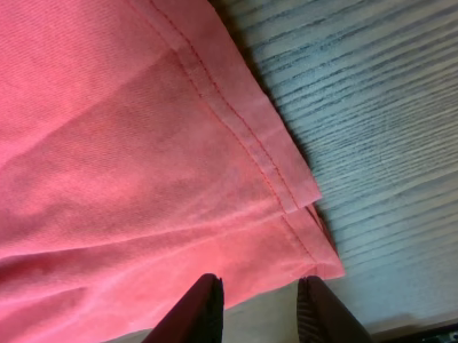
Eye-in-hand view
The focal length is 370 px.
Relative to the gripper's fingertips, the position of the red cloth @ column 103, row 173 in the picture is higher.
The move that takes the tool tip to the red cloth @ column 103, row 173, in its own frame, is 2.4 inches left, 0.2 inches up and 2.3 inches forward.
